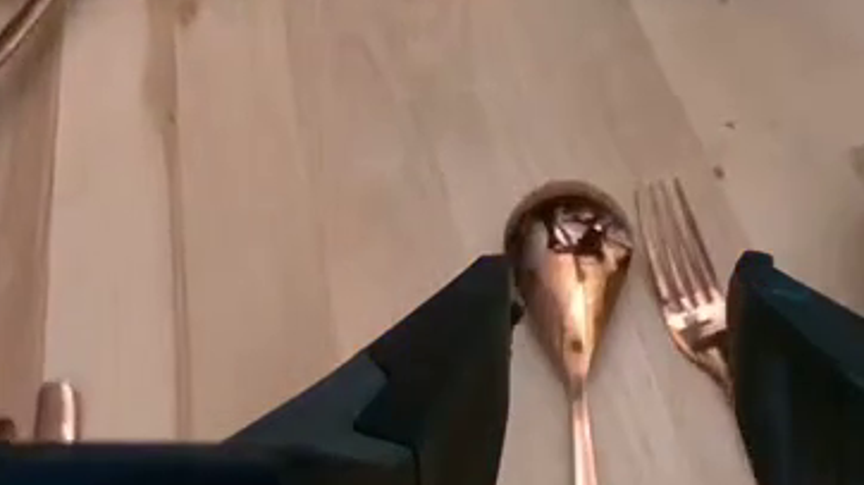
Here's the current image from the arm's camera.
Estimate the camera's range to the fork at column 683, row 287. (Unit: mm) Measured from the camera, the fork at column 683, row 287 is 254 mm away.
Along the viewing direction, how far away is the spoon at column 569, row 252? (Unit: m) The spoon at column 569, row 252 appears at a camera distance of 0.259 m.
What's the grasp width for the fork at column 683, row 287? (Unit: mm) The span of the fork at column 683, row 287 from edge to edge is 21 mm.
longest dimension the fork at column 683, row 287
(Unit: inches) The estimated length of the fork at column 683, row 287 is 2.8 in.
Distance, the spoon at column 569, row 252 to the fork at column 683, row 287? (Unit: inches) The distance separating the spoon at column 569, row 252 and the fork at column 683, row 287 is roughly 1.6 in.
